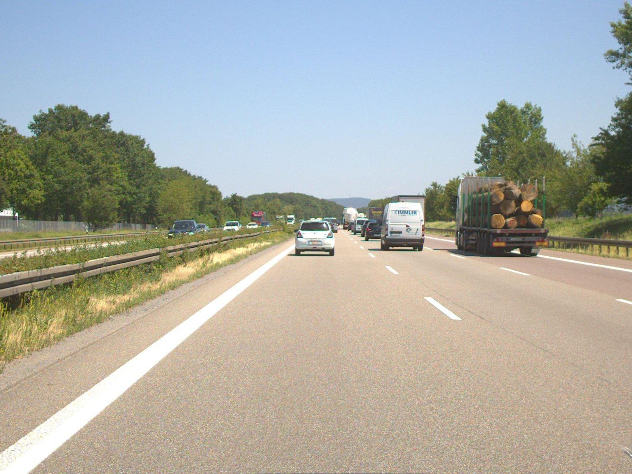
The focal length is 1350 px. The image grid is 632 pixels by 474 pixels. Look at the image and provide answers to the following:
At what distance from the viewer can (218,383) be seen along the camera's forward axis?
501 inches

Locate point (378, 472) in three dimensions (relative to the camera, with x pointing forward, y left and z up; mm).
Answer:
(8250, -380, -1425)

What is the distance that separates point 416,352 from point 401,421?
5.43 metres

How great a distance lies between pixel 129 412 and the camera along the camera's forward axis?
10.7m

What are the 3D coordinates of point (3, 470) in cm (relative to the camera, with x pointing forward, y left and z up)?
(829, 191, -141)

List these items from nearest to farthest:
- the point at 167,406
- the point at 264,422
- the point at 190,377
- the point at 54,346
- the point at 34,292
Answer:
1. the point at 264,422
2. the point at 167,406
3. the point at 190,377
4. the point at 54,346
5. the point at 34,292

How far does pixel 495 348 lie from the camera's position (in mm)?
16358

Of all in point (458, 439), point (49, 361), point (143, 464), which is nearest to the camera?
point (143, 464)

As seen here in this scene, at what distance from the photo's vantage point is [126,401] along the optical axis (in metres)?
11.3

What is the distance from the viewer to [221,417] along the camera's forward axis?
10.4 metres

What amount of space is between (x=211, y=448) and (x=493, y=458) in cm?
187

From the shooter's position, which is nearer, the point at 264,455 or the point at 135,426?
the point at 264,455

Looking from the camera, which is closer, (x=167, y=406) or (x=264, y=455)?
(x=264, y=455)

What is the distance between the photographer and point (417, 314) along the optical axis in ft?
72.1

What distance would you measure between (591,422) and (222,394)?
3.31 metres

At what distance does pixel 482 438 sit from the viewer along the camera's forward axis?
951cm

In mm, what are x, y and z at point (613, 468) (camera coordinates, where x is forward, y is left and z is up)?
(8392, -1849, -1427)

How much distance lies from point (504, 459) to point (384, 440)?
1036 millimetres

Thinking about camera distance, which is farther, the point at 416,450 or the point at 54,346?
the point at 54,346

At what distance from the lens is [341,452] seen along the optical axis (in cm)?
897

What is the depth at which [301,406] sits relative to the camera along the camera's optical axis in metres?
11.1

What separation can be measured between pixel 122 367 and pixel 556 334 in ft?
22.6

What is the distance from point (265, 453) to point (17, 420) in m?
2.30
